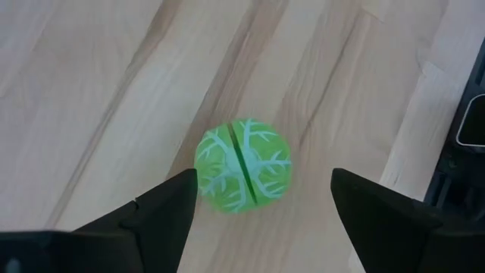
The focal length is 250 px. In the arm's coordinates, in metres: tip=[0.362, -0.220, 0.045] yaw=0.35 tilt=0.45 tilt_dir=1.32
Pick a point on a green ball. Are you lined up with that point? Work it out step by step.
Green ball: pixel (242, 176)
Spot straight below the gripper: (261, 179)
Gap right in the picture ≈ -0.009 m
Gap up in the picture ≈ 0.002 m
Picture right, in the arm's axes = (cos(yaw), sin(yaw)) = (cos(0.35), sin(0.35)) = (0.939, 0.343)
Picture up, in the arm's axes = (-sin(yaw), cos(yaw)) = (-0.343, 0.939)
Move = gap right × picture right + gap up × picture up = -0.009 × (0.939, 0.343) + 0.002 × (-0.343, 0.939) = (-0.009, -0.001) m
Target = tip + move = (0.362, -0.220) + (-0.009, -0.001) = (0.353, -0.221) m
Distance to move = √((-0.009)² + (-0.001)²) = 0.009 m
Lined up (within 0.02 m)? 0.009 < 0.02, so yes
